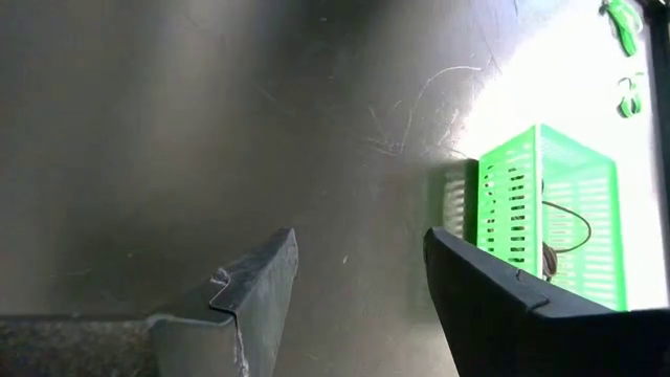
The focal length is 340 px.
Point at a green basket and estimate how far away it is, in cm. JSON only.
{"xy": [587, 176], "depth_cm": 27.8}
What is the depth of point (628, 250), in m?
0.382
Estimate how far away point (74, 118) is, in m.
0.146
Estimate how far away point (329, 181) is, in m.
0.204
